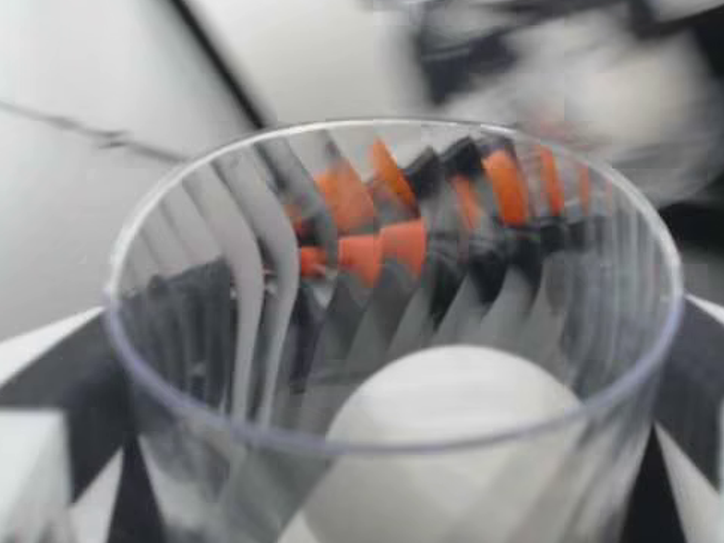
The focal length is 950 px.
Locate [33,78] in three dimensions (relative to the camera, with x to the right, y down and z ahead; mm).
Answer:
(-227, -134, 665)

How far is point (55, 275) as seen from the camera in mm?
631

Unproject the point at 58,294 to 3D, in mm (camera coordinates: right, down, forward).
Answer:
(-197, 15, 630)

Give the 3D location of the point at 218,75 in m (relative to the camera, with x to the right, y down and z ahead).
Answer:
(-0.133, -0.183, 0.885)

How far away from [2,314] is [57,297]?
2.02 inches

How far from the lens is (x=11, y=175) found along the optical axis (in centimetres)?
61.5

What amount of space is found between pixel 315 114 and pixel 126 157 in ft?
0.792

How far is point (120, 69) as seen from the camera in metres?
0.759

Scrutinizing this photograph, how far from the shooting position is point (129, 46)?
2.545 feet

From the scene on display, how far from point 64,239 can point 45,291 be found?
45mm

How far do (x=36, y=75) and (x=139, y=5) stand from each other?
16.8 centimetres

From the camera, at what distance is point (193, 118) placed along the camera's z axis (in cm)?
83.5

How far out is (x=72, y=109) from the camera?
69.2 centimetres

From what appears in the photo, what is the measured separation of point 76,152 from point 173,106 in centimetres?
14.8

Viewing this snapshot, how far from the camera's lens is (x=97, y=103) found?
0.721 m

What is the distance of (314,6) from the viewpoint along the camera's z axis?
85.5cm

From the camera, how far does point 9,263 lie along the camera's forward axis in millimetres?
594
